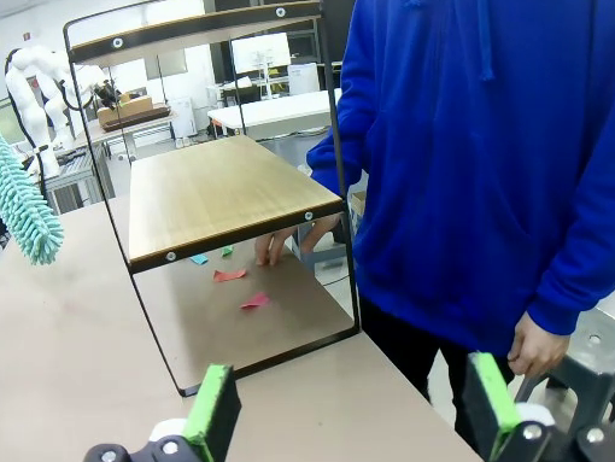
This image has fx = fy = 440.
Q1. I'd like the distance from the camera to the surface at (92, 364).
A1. I'd estimate 48 centimetres.

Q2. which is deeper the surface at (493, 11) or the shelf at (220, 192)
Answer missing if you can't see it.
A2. The shelf at (220, 192) is further away.

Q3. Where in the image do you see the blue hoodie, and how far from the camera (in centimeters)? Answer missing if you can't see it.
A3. (514, 127), 39 centimetres

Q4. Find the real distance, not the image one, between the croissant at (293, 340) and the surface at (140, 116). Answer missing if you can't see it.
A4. missing

